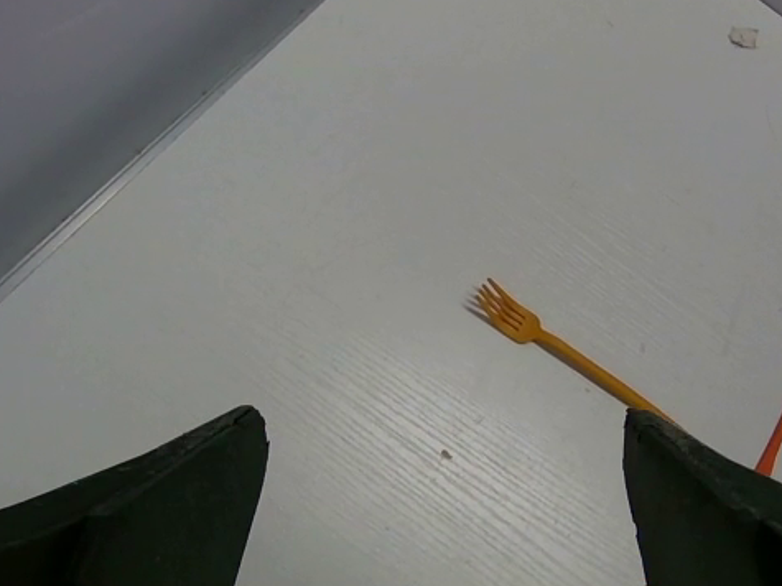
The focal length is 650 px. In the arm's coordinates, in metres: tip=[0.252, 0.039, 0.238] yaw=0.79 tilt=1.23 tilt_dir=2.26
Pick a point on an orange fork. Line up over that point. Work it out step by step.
Orange fork: at (560, 349)
Where the gripper would land: (349, 510)
Error right in the image ≈ 0.127 m
Error up in the image ≈ 0.103 m
Image right, in the arm's axes = (cos(yaw), sin(yaw)) = (cos(0.79), sin(0.79)) = (0.704, 0.710)
Image up, in the arm's axes = (-sin(yaw), cos(yaw)) = (-0.710, 0.704)
Move = error right × image right + error up × image up = 0.127 × (0.704, 0.710) + 0.103 × (-0.710, 0.704) = (0.016, 0.163) m
Target = tip + move = (0.252, 0.039) + (0.016, 0.163) = (0.268, 0.202) m
Distance to move = √(0.016² + 0.163²) = 0.164 m
Lined up already (within 0.02 m)? 0.164 ≥ 0.02, so no
